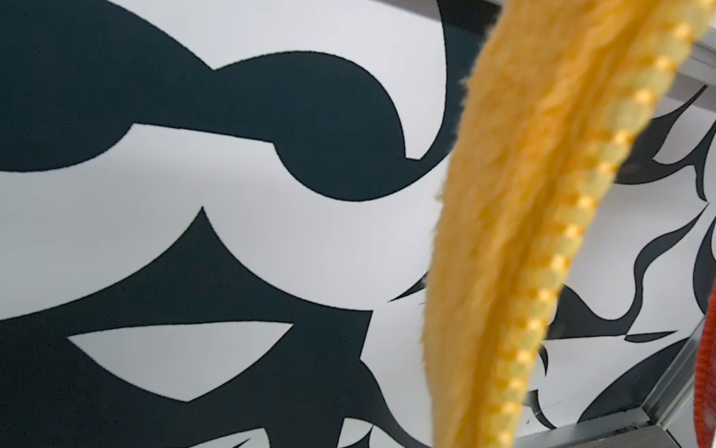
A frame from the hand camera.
Input: How far into the scene is point (65, 149), counting from the camera? No need to be exact.
Output: 24 cm.
Input: how far away is point (18, 158) from the camera in this shot
No need to be exact.
Output: 24 cm.
Input: How far do you reckon point (52, 151) is from point (162, 18)? No need to be exact.
Output: 8 cm.
Input: Based on this photo, what's the distance between point (214, 57) and point (304, 59)? No need to be exact.
Output: 4 cm.
Input: In this picture, how far from the camera is point (214, 57)? No need to be exact.
Output: 23 cm.
Input: How much is the distance from point (18, 158) to point (416, 1)? No need to be exact.
Output: 19 cm.
